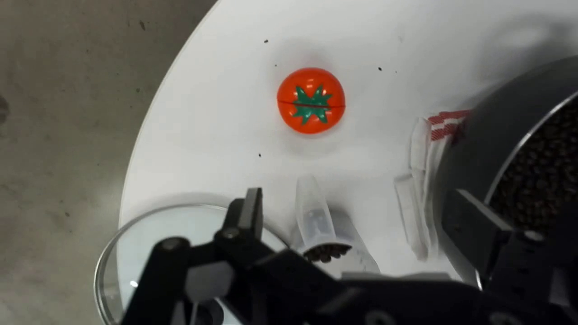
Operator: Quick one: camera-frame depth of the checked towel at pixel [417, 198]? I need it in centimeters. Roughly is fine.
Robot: 34 centimetres.
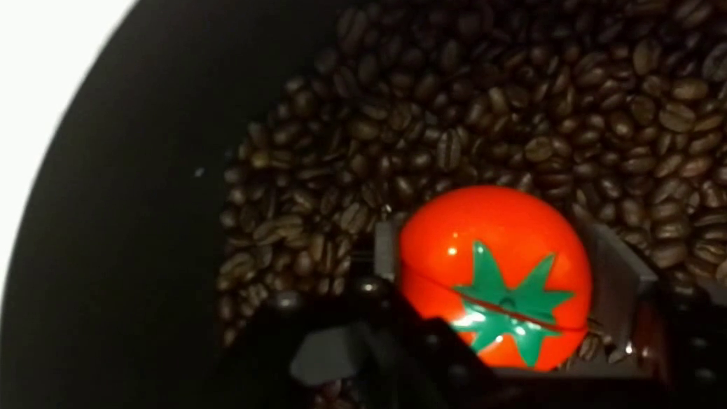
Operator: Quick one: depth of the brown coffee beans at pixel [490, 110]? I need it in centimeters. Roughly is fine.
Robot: 17 centimetres.
